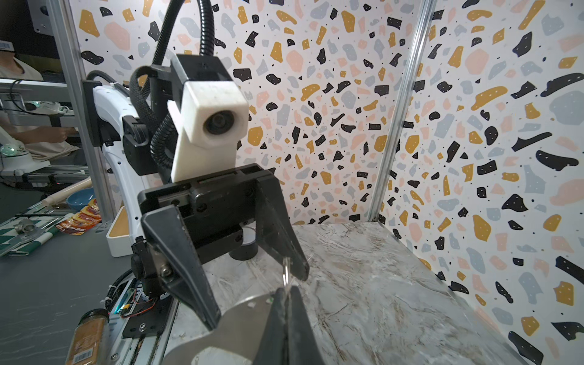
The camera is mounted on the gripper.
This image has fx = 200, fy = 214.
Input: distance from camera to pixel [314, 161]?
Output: Pixel [314, 161] sits about 31.7 in away.
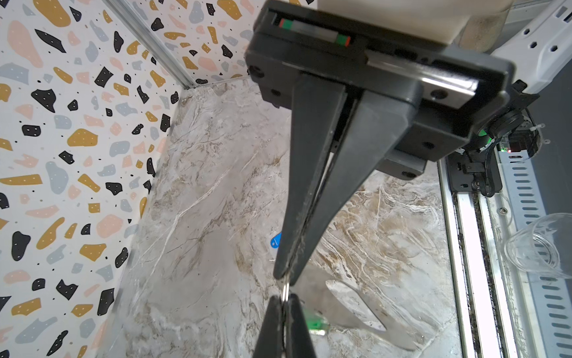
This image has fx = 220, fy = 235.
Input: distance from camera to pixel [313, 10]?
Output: Pixel [313, 10] sits about 3.8 in away.
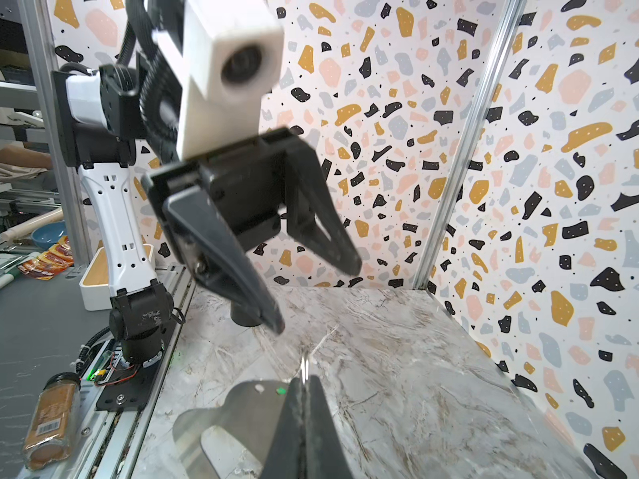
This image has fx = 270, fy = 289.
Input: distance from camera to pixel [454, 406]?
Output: Pixel [454, 406] sits about 21.0 in away.
